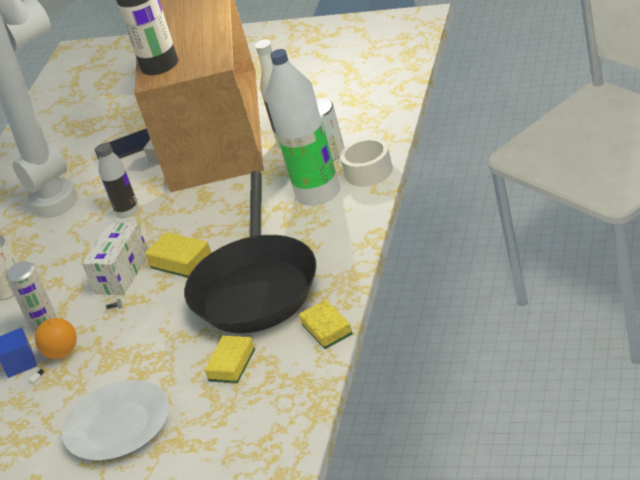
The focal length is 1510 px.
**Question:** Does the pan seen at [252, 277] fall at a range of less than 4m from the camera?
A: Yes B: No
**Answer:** A

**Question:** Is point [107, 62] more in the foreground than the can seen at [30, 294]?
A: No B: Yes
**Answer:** A

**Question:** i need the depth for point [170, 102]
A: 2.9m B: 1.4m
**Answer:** A

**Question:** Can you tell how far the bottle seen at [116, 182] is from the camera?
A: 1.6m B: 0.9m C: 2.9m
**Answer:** C

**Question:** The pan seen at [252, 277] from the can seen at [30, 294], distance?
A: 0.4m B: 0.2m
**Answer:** A

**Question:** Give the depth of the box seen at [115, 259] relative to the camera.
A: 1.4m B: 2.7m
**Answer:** B

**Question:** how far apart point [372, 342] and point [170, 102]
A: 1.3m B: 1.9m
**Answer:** A

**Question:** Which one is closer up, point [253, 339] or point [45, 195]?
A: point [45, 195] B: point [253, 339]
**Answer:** B

